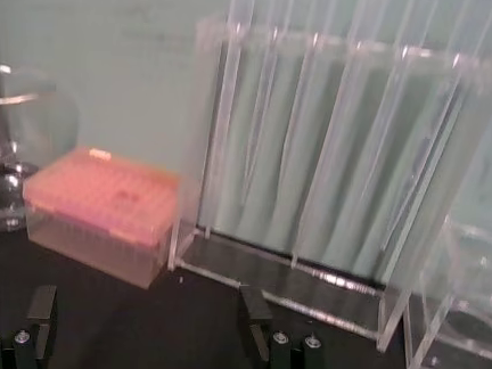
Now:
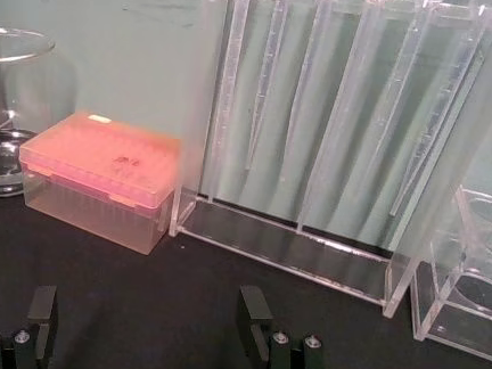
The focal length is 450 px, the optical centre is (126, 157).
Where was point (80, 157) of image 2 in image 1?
[81, 193]
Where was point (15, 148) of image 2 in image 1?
[18, 183]
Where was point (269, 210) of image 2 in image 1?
[265, 242]
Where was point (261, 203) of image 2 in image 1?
[257, 235]
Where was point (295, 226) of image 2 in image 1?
[290, 258]
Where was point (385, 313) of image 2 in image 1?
[379, 347]
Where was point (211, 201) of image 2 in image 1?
[208, 233]
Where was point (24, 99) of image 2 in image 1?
[27, 134]
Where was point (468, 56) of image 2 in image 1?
[447, 100]
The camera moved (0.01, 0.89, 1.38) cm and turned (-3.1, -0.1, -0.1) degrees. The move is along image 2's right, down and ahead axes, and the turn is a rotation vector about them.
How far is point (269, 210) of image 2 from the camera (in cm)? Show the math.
In image 1: (265, 242)
Lens distortion: small
Without the rotation = (265, 242) rotated by (3.1, 0.1, 0.1) degrees = (265, 217)
Parallax in y = 217 - 210 = 7 px, too small to triangulate
Estimated depth ≈ 36.5 cm
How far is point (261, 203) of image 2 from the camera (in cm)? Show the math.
In image 1: (257, 235)
Lens distortion: small
Without the rotation = (257, 235) rotated by (3.1, 0.1, 0.1) degrees = (257, 210)
Parallax in y = 210 - 203 = 7 px, too small to triangulate
Estimated depth ≈ 36.6 cm
